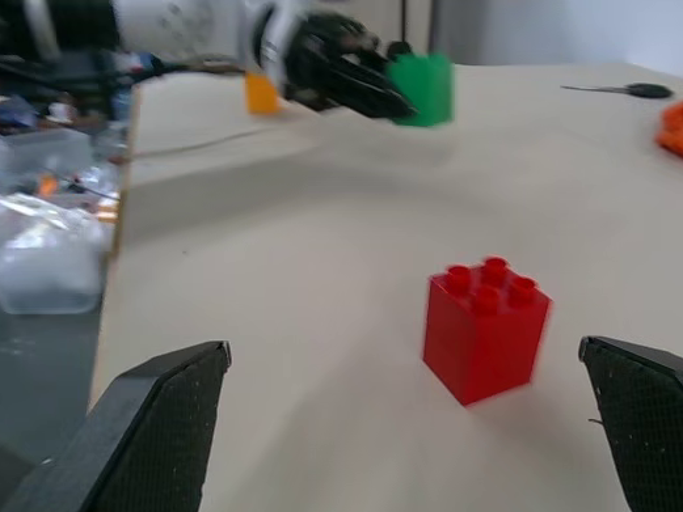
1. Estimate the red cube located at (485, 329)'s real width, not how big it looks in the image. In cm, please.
4.1
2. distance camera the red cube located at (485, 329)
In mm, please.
163
